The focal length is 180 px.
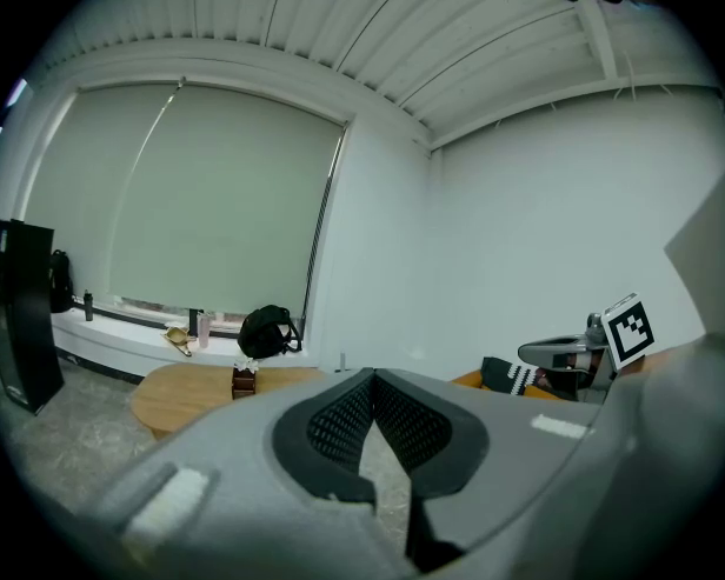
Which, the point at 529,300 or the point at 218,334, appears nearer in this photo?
the point at 529,300

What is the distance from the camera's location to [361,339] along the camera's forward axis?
5.065ft

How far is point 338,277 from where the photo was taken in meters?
1.376

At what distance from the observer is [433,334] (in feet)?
5.177

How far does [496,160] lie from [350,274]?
5.521 ft

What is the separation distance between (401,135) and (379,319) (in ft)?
6.375

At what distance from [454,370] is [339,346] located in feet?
3.275

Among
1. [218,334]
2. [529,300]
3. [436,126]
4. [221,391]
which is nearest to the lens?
[221,391]

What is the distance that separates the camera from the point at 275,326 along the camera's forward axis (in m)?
1.189

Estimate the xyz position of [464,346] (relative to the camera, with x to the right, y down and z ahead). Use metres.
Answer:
(0.833, 0.471, 1.309)

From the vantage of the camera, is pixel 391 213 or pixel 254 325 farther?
pixel 391 213

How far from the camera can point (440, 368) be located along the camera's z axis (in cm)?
144.9

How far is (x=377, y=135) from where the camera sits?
137.4cm

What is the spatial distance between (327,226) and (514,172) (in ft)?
5.297

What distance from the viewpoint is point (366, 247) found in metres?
1.463

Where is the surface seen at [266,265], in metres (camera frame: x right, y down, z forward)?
(-0.760, -0.192, 1.310)

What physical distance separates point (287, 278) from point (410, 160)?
1.708 metres

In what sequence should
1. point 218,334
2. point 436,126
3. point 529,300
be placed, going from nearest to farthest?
point 529,300 < point 218,334 < point 436,126

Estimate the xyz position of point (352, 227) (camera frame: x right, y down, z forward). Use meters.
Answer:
(-0.082, -0.503, 1.381)

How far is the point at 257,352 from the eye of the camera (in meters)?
1.103

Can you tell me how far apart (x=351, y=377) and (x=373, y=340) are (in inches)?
61.80

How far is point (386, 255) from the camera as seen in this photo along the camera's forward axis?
157.0cm
